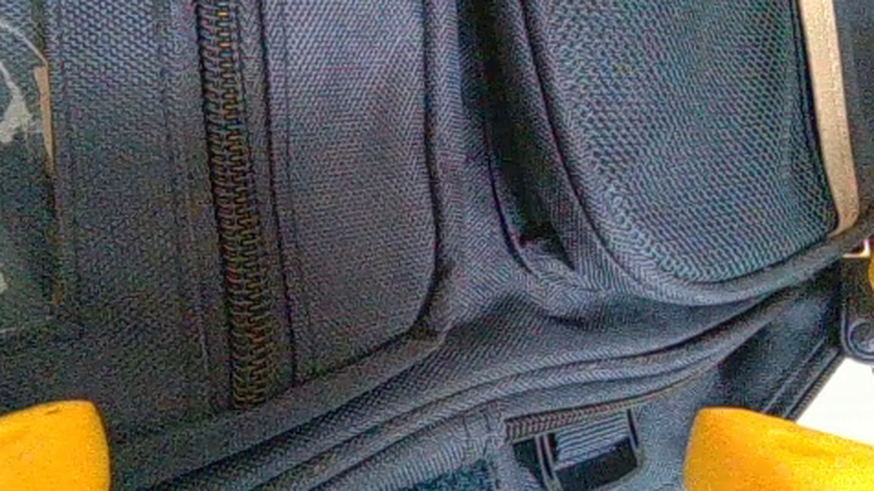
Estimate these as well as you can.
I need the distance between the fingertips and the zipper located at <246, 381>. (Unit: m)
0.031m.
Measure how far the backpack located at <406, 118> sits above or below the gripper's centerline in the wrist view. (Unit: m)
Up: 0.024m.
Still short of the backpack after the jaws advance 0.04m straight ahead?
Yes.
